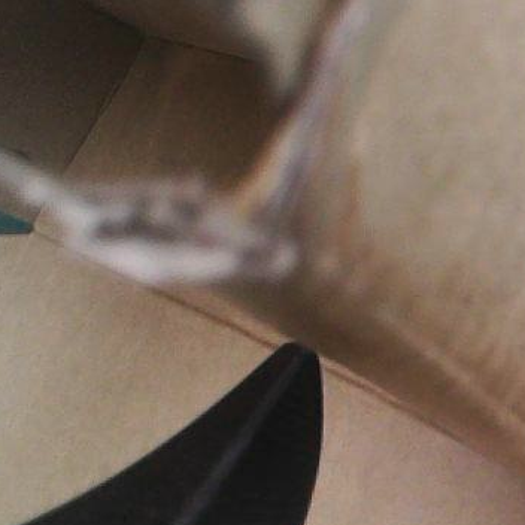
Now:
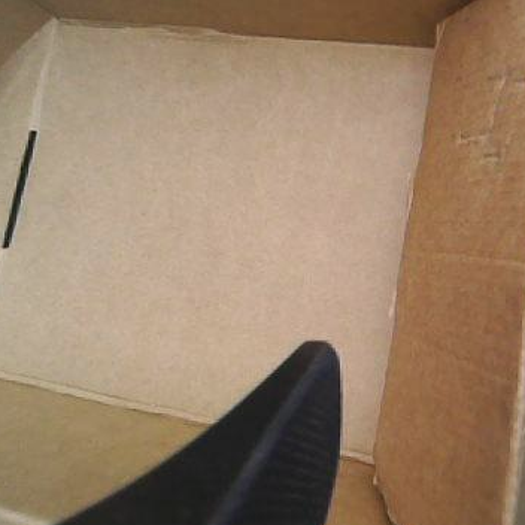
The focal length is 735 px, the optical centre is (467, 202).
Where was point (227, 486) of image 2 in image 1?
on the gripper
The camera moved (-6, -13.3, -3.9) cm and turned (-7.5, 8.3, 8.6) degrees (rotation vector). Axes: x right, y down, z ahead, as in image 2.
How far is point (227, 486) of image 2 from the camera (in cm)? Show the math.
In image 1: it moves with the camera, so can't triangulate
Estimated depth ≈ 7.7 cm
